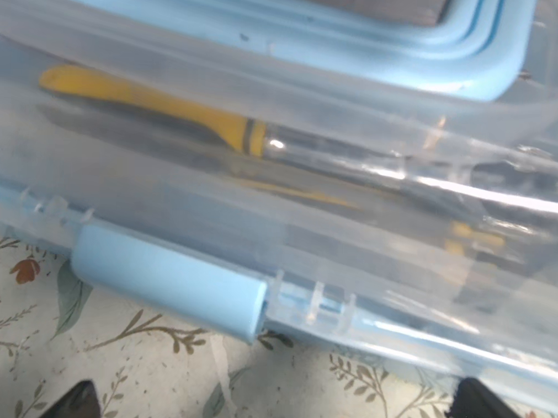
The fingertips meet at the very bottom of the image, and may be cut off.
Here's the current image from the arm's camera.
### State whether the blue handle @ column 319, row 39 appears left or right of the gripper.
right

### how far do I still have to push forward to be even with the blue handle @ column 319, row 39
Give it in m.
roughly 0.024 metres

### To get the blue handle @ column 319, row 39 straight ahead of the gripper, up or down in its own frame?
up

